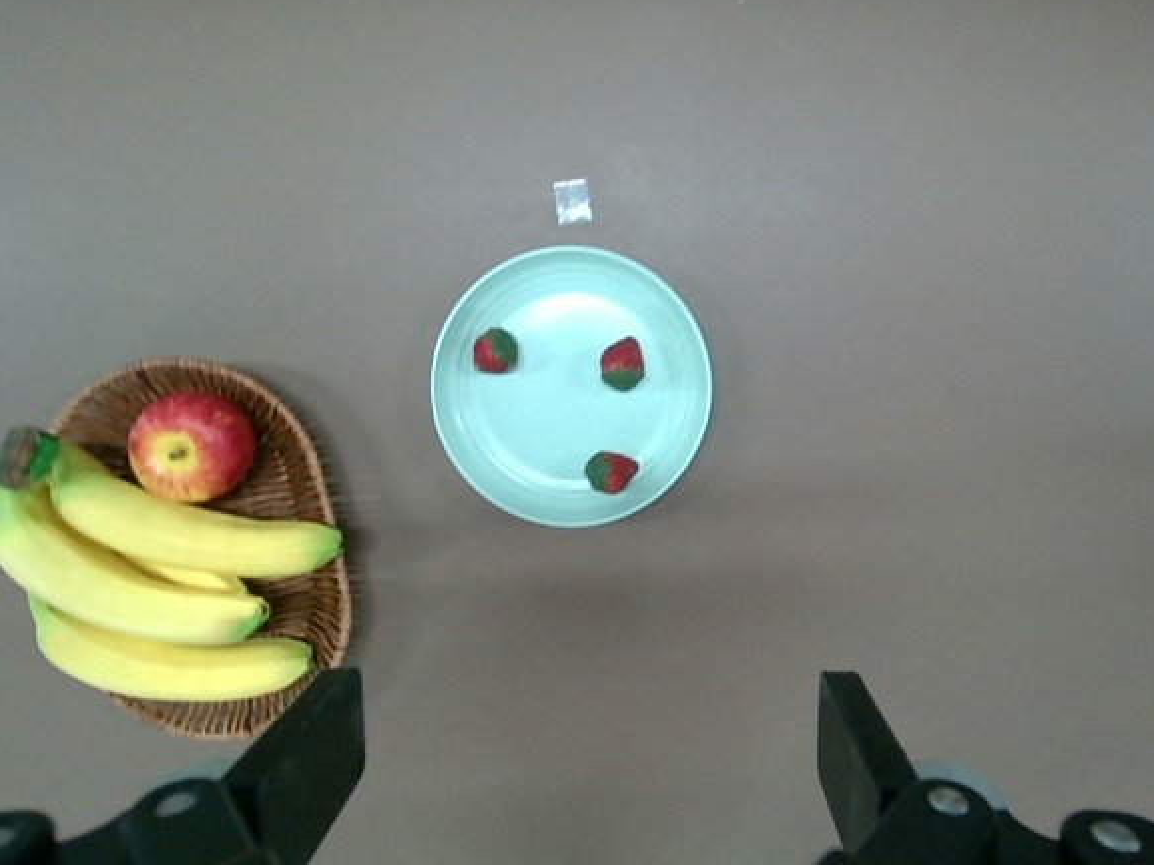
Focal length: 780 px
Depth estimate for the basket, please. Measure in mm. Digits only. 571
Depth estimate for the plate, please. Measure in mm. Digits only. 564
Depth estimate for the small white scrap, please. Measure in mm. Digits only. 556
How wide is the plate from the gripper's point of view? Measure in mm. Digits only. 198
